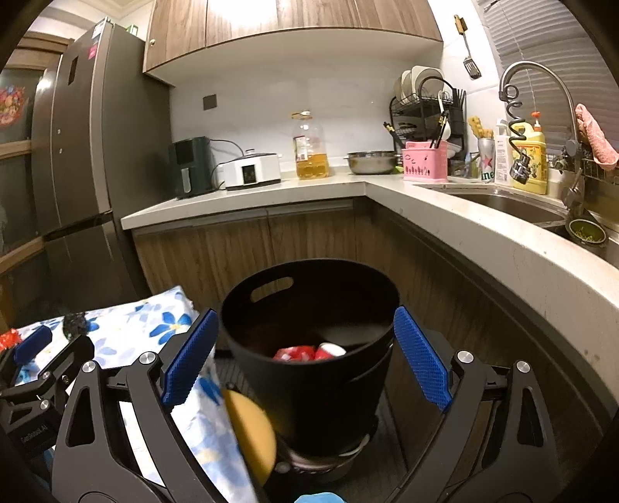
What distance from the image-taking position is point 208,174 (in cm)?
108.7

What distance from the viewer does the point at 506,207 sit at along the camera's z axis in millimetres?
535

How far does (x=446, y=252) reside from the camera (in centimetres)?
33.5

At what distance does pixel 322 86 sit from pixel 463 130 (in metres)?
0.785

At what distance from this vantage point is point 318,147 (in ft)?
3.403

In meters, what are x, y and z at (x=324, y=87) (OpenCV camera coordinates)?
(0.100, -0.892, 1.104)

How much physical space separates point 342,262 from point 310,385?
0.693ft

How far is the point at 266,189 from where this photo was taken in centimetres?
77.1

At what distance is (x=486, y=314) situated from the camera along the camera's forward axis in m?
0.226

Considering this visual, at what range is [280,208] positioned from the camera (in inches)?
30.78

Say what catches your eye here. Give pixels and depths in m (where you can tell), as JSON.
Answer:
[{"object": "kitchen counter", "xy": [483, 240], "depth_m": 0.202}, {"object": "sink", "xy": [514, 201]}, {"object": "black trash bin", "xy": [309, 325], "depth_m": 0.414}, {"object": "red cup", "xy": [331, 351], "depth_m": 0.398}]

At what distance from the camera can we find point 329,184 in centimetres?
74.1

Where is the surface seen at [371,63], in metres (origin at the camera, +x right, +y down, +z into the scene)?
(0.385, -1.075, 1.036)

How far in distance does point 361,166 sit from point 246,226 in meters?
0.621

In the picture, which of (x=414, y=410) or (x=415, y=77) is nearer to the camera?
(x=414, y=410)

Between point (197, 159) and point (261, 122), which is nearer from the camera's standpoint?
point (197, 159)

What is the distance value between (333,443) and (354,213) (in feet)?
2.237

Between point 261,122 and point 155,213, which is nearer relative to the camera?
point 155,213
